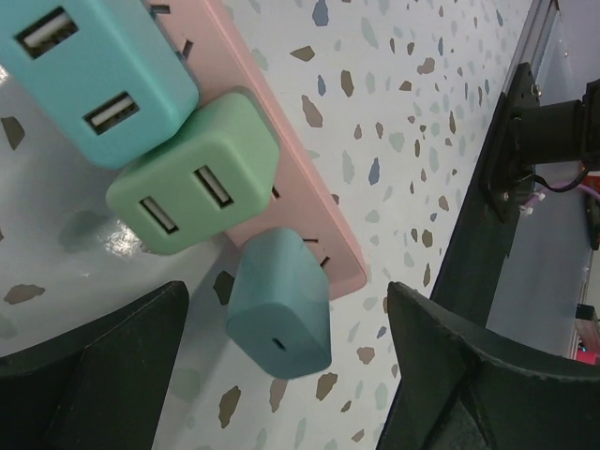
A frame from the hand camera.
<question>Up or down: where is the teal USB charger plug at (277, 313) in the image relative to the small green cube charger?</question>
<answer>Down</answer>
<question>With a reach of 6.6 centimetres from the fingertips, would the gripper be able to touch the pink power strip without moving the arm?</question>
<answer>No</answer>
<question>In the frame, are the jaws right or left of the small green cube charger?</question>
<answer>Right</answer>
